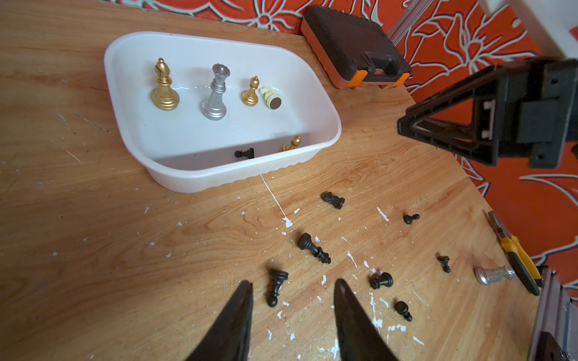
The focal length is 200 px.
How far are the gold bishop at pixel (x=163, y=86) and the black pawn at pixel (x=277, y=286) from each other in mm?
238 mm
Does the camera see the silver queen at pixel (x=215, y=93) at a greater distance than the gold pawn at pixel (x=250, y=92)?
No
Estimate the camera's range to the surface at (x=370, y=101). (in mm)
481 mm
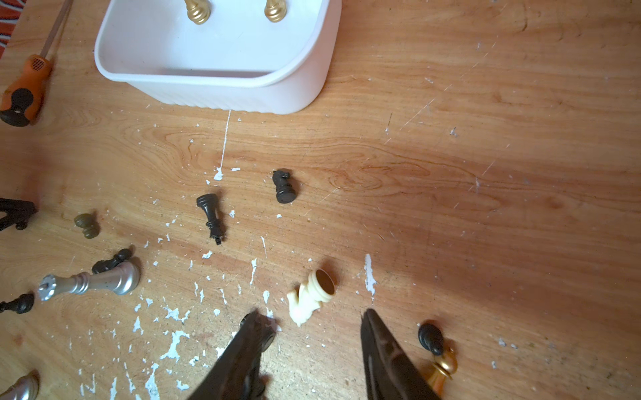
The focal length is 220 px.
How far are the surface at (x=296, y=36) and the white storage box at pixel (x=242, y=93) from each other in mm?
110 mm
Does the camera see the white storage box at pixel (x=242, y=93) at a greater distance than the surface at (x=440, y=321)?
Yes
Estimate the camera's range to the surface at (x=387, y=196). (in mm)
189 mm
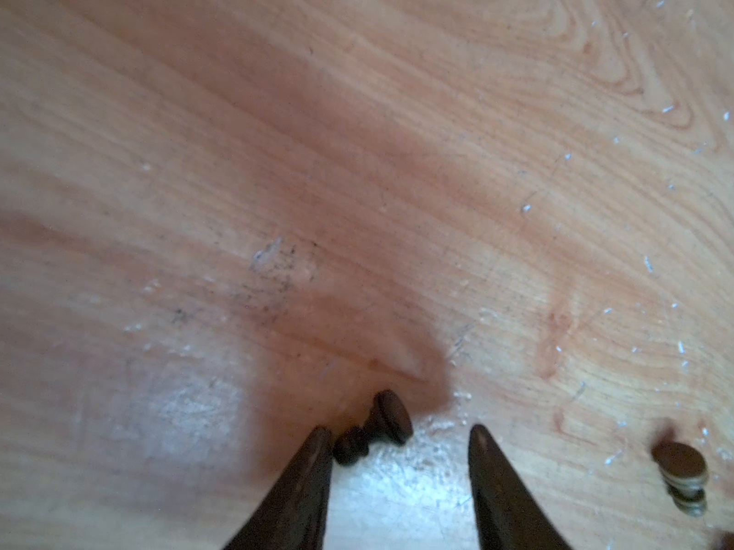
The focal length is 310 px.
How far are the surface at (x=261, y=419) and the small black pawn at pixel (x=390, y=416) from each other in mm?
37 mm
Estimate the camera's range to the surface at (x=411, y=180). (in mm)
94 mm
